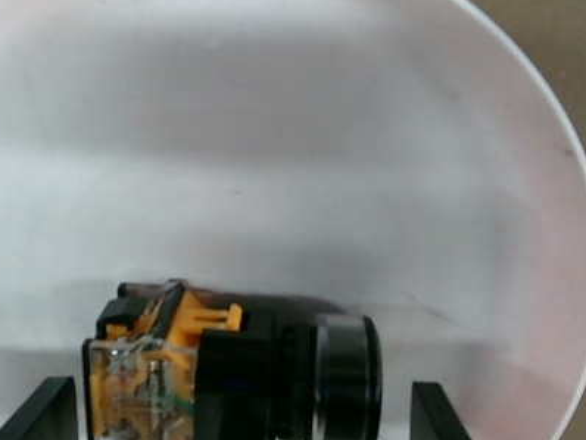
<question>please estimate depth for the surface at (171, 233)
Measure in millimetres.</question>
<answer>142 millimetres</answer>
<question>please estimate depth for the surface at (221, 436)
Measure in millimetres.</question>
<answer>131 millimetres</answer>
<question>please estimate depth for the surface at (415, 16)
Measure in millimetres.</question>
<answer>117 millimetres</answer>
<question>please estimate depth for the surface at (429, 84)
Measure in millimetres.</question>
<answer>128 millimetres</answer>
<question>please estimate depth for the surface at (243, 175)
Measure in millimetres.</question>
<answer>138 millimetres</answer>
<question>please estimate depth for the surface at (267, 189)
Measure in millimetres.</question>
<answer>139 millimetres</answer>
